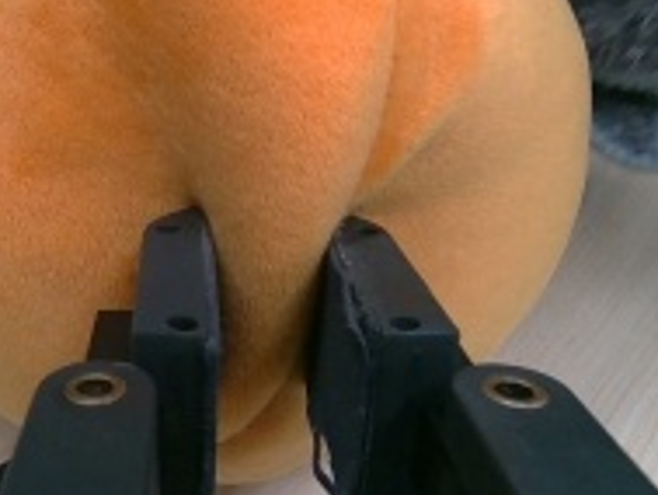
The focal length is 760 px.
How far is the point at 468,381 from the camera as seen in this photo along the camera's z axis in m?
0.075

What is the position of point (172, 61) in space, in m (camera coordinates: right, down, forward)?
(-0.019, -0.022, 0.088)

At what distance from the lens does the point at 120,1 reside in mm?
98

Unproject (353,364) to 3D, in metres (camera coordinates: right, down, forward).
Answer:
(0.002, 0.012, 0.083)

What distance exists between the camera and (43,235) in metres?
0.097

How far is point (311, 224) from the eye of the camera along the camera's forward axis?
9.5 centimetres

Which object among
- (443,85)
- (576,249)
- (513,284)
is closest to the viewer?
(443,85)

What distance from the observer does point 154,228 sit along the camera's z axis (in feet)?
0.308

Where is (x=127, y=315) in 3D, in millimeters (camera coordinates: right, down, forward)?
(-24, 8, 89)

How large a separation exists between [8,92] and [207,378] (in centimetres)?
4.8

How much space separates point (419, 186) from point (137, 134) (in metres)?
0.040

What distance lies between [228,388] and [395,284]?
0.099 feet

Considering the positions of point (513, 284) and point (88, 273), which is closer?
point (88, 273)

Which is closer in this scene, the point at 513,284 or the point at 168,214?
the point at 168,214

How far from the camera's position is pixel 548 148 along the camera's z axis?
12.1cm

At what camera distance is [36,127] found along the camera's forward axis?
0.307ft

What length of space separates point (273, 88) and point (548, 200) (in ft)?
0.196

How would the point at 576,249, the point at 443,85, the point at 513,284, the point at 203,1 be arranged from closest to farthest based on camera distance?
the point at 203,1, the point at 443,85, the point at 513,284, the point at 576,249

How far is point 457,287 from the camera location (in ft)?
0.413

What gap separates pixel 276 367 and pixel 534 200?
5.1 centimetres

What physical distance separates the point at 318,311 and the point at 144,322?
1.13 inches

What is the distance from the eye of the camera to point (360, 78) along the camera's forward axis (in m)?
0.090
